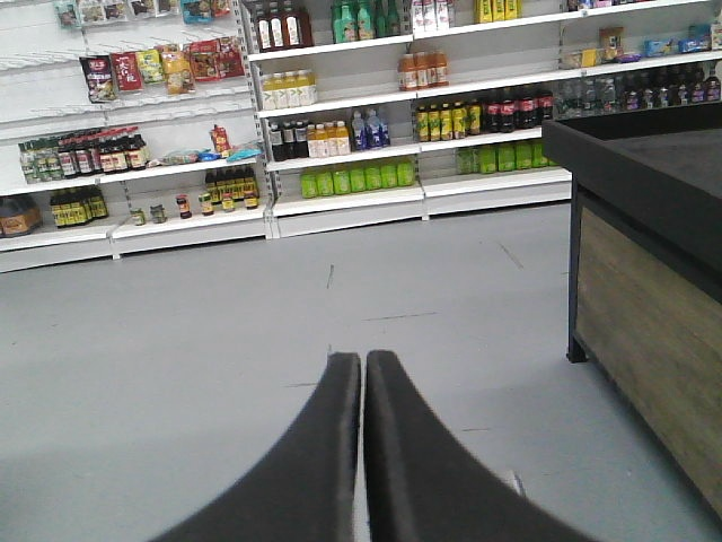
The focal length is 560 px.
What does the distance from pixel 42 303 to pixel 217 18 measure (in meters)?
1.820

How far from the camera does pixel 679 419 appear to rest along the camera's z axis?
1.157 meters

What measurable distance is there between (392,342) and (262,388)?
1.584ft

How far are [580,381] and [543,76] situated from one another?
2.046 m

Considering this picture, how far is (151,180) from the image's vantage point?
3541 mm

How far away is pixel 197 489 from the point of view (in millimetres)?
1439

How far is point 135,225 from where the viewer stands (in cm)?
339.6

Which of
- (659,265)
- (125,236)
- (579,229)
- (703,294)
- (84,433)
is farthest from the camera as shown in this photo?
(125,236)

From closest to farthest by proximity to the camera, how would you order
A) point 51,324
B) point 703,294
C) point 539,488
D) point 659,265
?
point 703,294
point 659,265
point 539,488
point 51,324

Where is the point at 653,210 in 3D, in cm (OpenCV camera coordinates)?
(54.6, -7.9, 104.4)

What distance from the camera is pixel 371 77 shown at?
3.382m

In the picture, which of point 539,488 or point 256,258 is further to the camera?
point 256,258

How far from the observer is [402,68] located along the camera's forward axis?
3.242 meters

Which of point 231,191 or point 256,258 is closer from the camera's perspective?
point 256,258

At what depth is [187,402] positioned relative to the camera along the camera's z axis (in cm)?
180.6

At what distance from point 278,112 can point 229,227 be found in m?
0.722

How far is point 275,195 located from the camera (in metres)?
3.589

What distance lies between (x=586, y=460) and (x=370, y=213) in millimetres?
2091

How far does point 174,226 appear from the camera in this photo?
3278 millimetres

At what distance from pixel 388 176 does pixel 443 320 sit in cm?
148.3

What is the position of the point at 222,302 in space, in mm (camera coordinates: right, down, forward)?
(-612, 220, 2517)

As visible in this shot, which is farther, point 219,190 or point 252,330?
point 219,190

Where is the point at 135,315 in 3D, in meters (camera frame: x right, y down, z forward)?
(-0.990, 0.277, 2.498)
